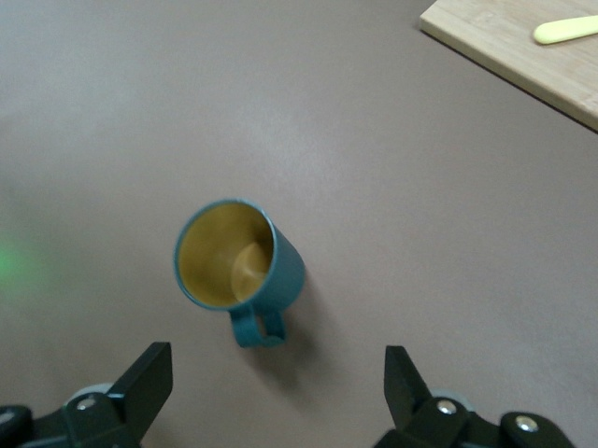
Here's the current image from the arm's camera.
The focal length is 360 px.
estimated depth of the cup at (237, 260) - 0.36 m
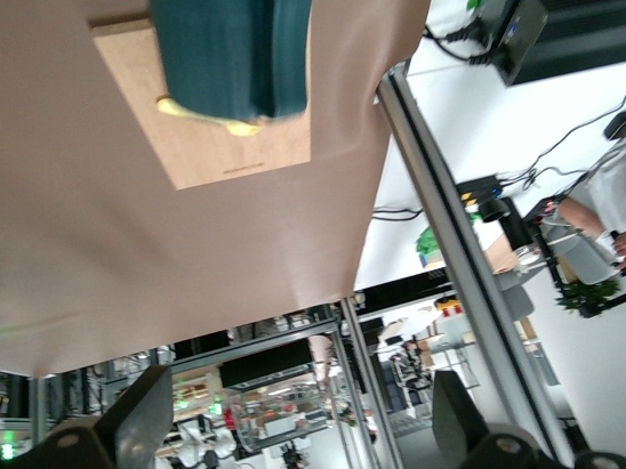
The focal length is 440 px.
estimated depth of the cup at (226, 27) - 0.20 m
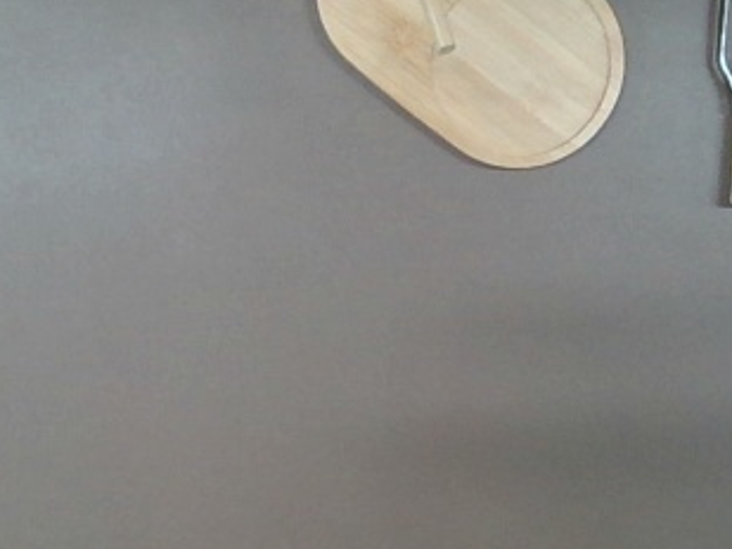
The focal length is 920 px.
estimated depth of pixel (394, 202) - 0.64 m
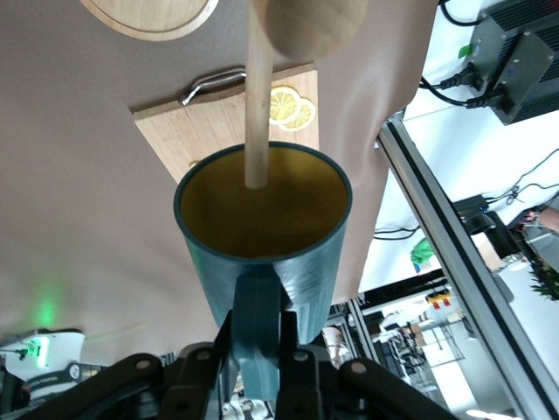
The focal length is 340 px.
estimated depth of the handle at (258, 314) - 0.12 m
